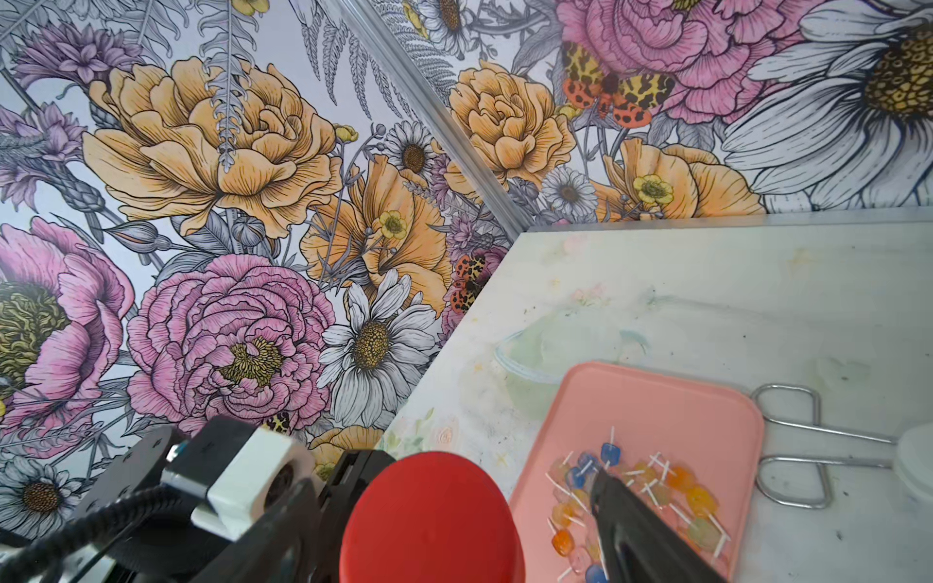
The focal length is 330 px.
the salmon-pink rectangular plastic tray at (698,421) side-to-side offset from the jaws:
25.5 cm right
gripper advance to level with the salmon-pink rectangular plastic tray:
19.9 cm
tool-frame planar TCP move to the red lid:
0.8 cm left, 0.1 cm down
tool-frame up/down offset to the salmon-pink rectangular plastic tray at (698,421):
17.2 cm down
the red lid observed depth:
8.7 cm
